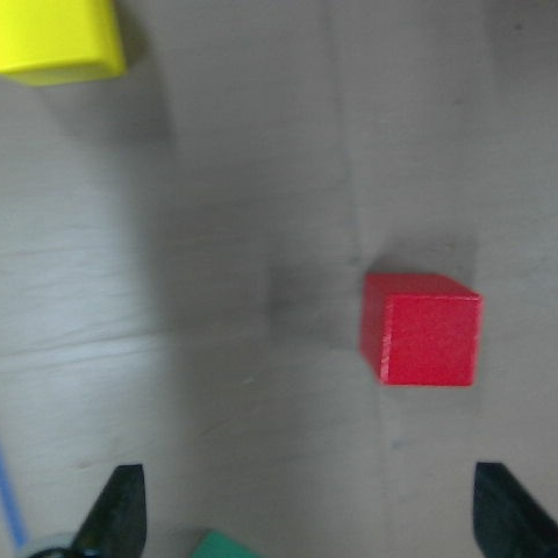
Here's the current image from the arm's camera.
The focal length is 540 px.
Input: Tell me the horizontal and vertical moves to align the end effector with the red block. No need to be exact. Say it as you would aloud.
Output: six centimetres right; two centimetres up
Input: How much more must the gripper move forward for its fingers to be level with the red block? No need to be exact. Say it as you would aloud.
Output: twelve centimetres
